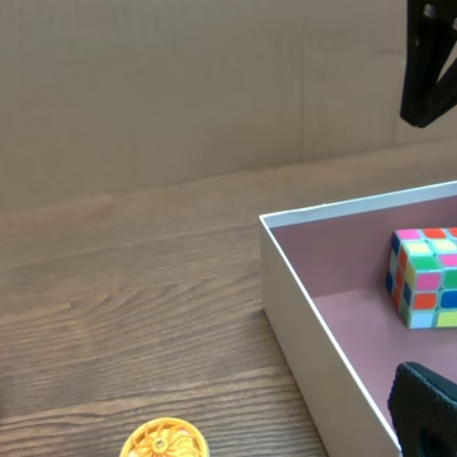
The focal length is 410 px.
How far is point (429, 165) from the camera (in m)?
0.56
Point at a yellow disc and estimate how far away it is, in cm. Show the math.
Pixel: (168, 437)
Opposite edges: (130, 437), (203, 437)
Span in the image = 203 − 130 = 73 px
True span ≈ 4.4 cm
Distance = focal length × true span ÷ span in the image = 410 × 4.4 ÷ 73 = 24.7 cm
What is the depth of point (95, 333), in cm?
35.8
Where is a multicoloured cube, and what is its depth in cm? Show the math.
Pixel: (443, 272)
Opposite edges: (442, 229), (444, 327)
Span in the image = √((444 − 442)² + (327 − 229)²) = 98 px
True span ≈ 7.5 cm
Distance = focal length × true span ÷ span in the image = 410 × 7.5 ÷ 98 = 31.4 cm
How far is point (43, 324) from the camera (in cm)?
37.5
